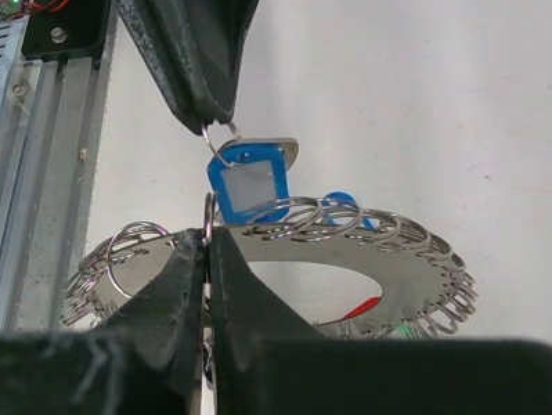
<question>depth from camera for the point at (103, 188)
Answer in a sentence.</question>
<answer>The estimated depth of the point at (103, 188) from the camera is 36.0 cm.</answer>
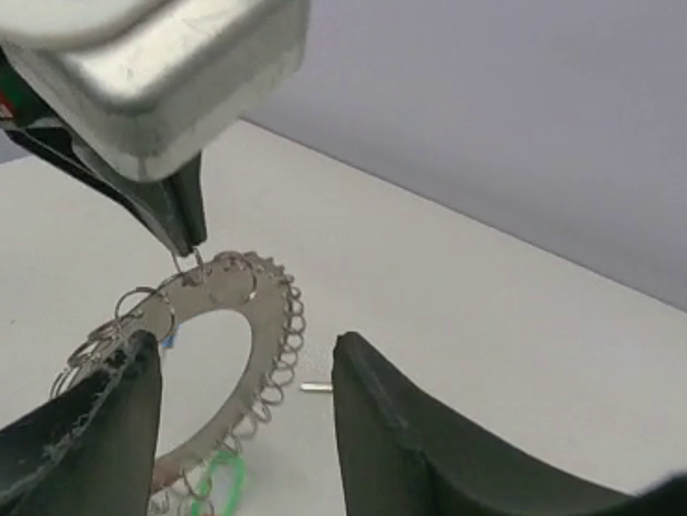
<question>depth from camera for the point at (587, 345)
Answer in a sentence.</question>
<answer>The estimated depth of the point at (587, 345) from the camera is 57.6 cm.</answer>
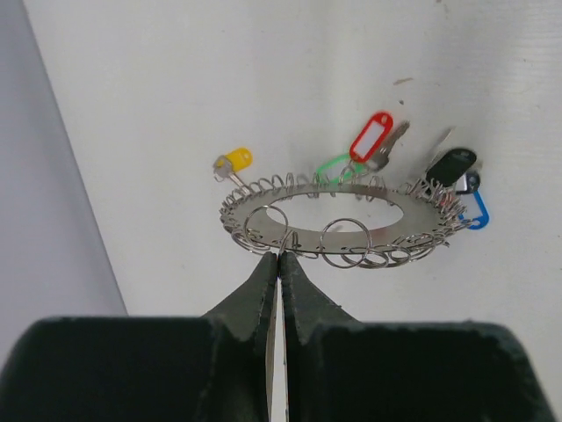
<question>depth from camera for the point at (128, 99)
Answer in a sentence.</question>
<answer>The estimated depth of the point at (128, 99) from the camera is 41.6 cm.</answer>
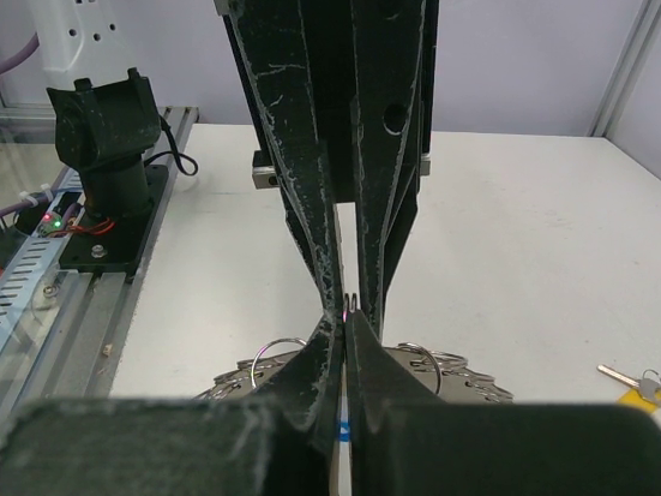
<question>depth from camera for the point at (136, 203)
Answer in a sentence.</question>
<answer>The estimated depth of the point at (136, 203) from the camera is 49.7 cm.</answer>
